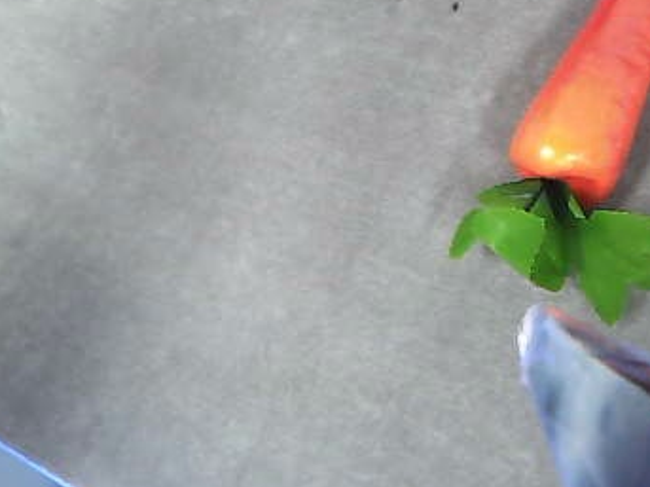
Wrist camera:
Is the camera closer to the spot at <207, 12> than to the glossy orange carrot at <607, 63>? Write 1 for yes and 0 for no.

0

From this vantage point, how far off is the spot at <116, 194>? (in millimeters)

389 mm.

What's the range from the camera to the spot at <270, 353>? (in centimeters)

35.0 cm.

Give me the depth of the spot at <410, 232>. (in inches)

13.8 in.

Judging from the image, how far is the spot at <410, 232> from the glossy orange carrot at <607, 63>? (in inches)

3.8 in.

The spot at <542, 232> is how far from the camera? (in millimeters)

290 mm.

